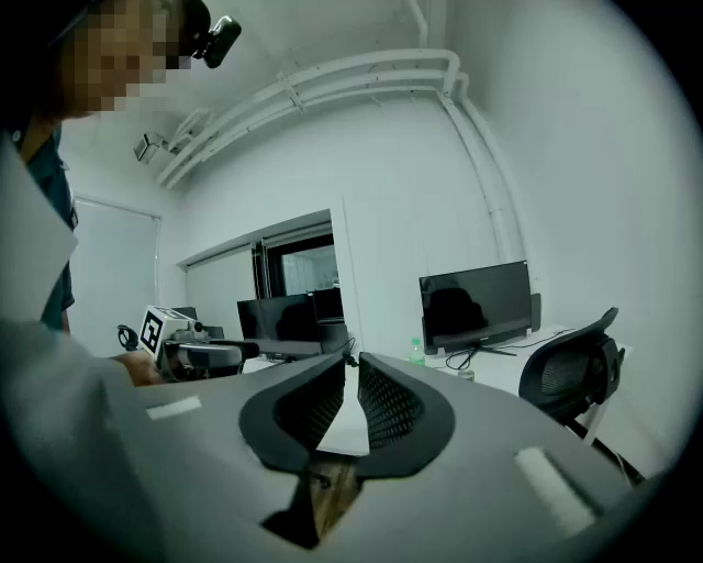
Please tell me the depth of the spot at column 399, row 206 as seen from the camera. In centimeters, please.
102.8 cm
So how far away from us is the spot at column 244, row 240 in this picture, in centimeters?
137.5 cm
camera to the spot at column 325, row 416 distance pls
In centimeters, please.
8.4 cm
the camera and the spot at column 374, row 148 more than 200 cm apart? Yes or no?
no
